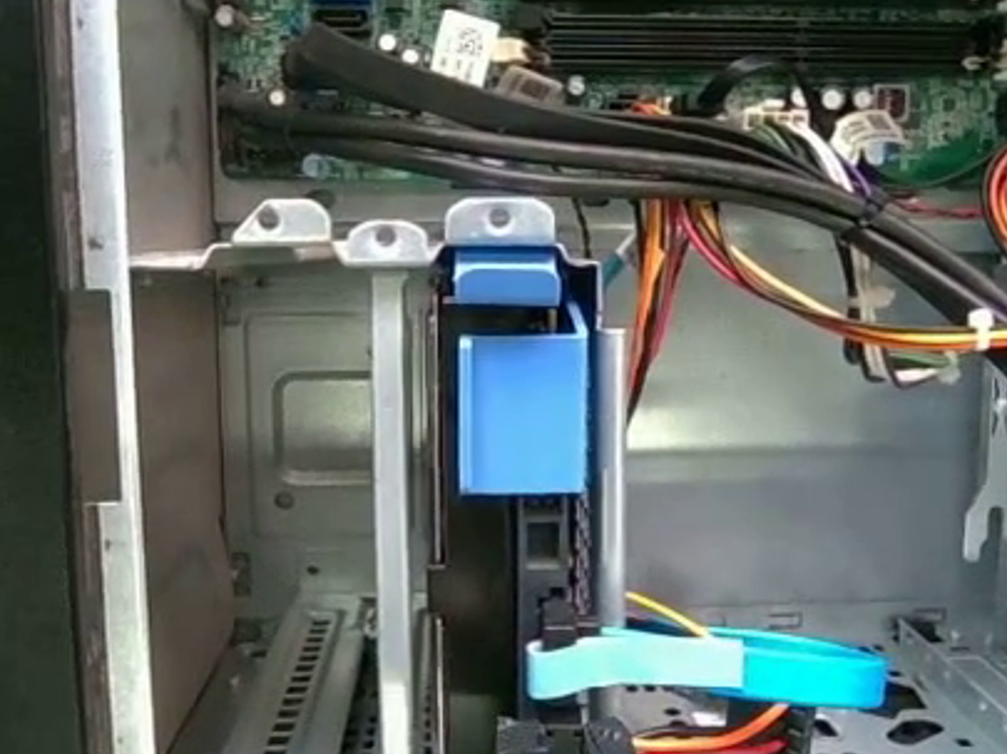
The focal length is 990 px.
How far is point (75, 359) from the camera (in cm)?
14.3
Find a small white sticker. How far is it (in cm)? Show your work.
Location: (466, 43)
Endpoints: (455, 76), (473, 14)
Apparent size = √((473 - 455)² + (76 - 14)²) = 65 px
Actual size ≈ 1.4 cm
Distance from the camera = focal length × actual size / apparent size = 990 × 1.4 / 65 = 21.3 cm
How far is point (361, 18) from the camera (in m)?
0.28
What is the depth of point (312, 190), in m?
0.30
